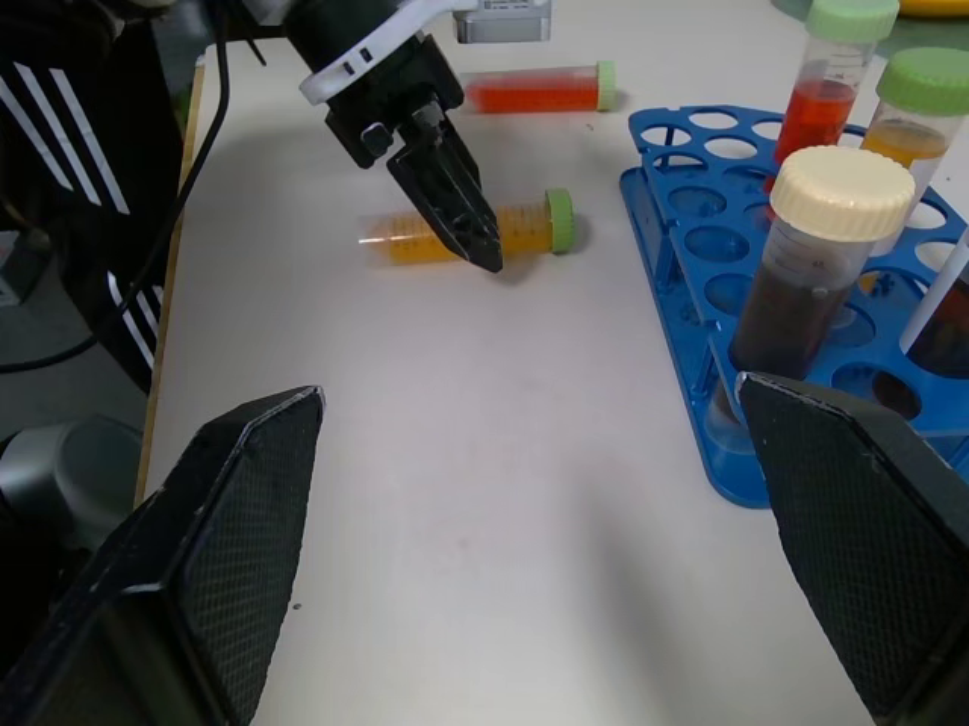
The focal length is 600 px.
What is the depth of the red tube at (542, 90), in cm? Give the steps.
Physical size ≈ 3.0 cm
Edges: (541, 69), (543, 112)
Apparent size = √((543 - 541)² + (112 - 69)²) = 43 px
Depth = focal length × physical size / apparent size = 600 × 3.0 / 43 = 41.9 cm
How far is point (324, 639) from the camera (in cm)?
20.0
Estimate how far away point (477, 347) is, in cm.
28.9
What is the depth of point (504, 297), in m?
0.313
